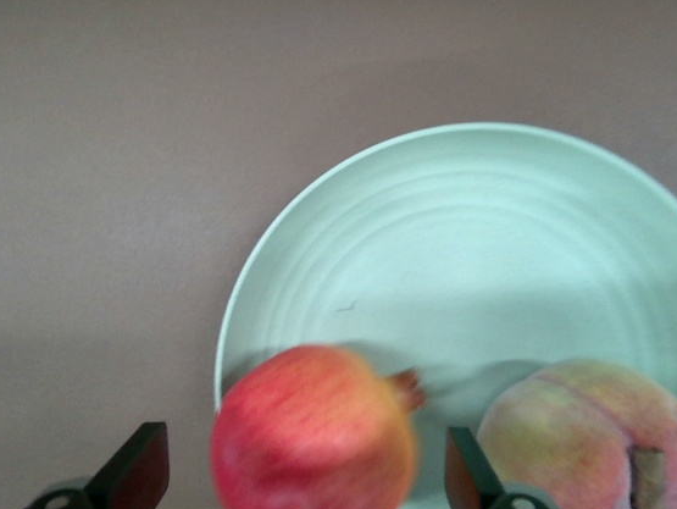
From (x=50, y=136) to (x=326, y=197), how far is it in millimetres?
159

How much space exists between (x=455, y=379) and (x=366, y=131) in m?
0.13

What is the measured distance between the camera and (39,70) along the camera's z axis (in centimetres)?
25.8

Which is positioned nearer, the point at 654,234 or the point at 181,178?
the point at 654,234

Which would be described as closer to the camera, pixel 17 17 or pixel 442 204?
pixel 442 204

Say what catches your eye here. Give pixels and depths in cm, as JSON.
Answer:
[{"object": "peach", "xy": [597, 451], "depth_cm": 16.2}, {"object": "red pomegranate", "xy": [315, 458], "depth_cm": 16.2}]

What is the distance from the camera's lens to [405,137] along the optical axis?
213 millimetres

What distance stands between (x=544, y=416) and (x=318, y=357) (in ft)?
0.29

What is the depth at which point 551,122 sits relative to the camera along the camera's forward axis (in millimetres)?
231

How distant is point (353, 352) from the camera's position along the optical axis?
231 millimetres

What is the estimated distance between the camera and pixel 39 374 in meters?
0.25

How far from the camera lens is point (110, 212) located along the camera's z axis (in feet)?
0.82

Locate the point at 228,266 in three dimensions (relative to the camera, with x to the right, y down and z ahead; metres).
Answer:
(-0.057, 0.006, 0.244)

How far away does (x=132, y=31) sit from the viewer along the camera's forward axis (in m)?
0.25

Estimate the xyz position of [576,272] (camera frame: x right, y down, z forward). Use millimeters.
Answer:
(113, 9, 223)

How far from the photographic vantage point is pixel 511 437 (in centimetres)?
17.5

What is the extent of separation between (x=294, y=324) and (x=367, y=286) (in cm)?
4.0

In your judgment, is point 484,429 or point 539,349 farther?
point 539,349
